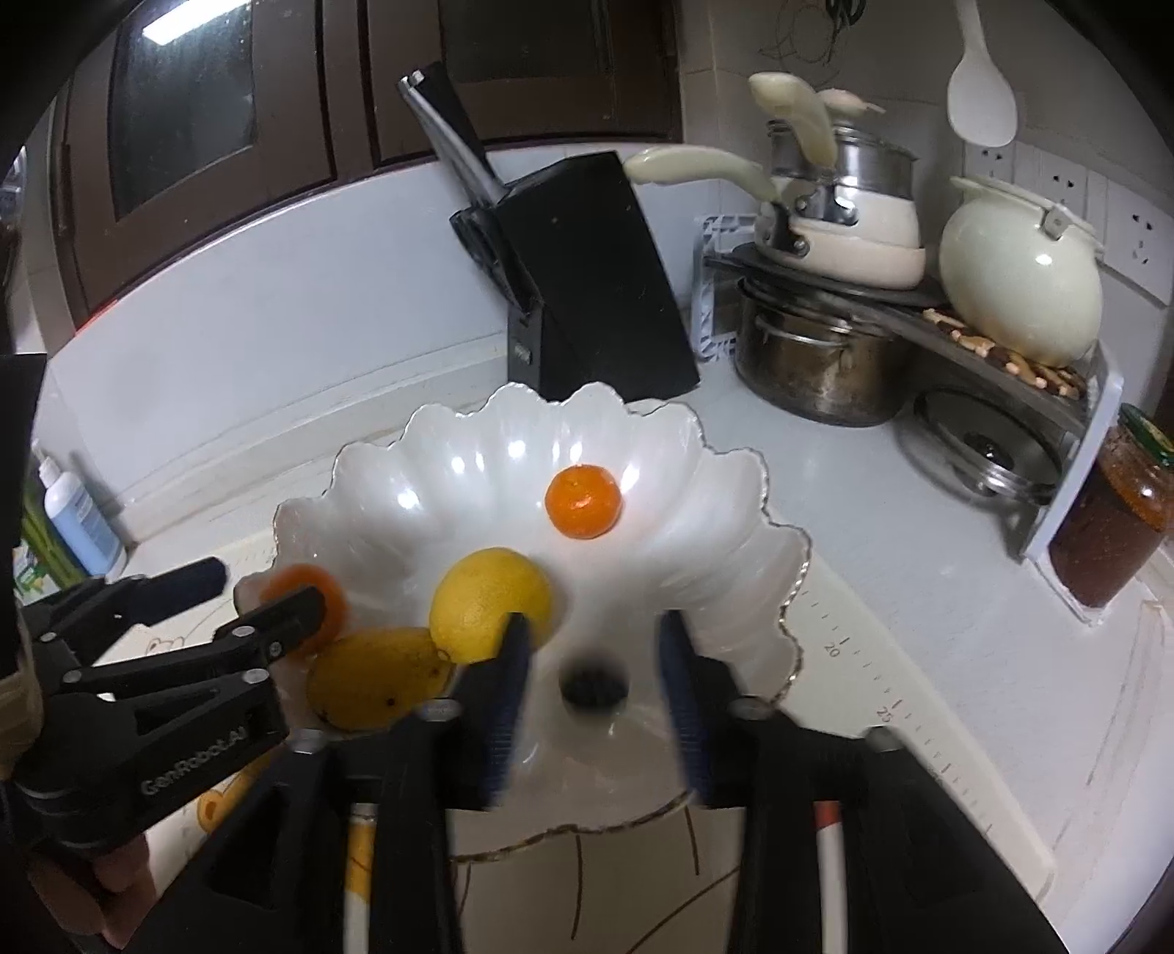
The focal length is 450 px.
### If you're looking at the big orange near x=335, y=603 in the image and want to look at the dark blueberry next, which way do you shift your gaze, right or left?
right

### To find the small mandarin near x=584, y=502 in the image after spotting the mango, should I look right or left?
right

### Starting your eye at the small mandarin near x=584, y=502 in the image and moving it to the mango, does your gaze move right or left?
left

